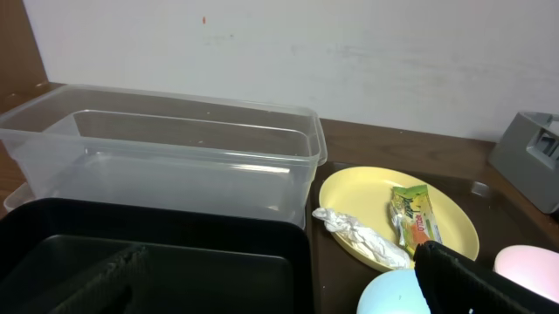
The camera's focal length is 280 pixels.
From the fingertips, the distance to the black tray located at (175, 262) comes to 0.213 m.
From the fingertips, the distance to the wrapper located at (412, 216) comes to 0.310 m.
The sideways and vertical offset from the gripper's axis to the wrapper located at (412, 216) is 0.164 m right and 0.150 m down.
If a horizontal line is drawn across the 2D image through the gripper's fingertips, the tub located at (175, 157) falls above it.
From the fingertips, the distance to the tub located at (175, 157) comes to 0.189 m.
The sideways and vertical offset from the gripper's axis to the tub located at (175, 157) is 0.095 m left and 0.040 m down.
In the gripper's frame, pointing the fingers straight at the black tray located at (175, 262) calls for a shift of 0.101 m left and 0.138 m down.
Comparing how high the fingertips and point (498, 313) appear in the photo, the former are higher.
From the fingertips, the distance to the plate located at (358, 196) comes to 0.306 m.
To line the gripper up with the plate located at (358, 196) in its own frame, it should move 0.103 m right and 0.143 m down.
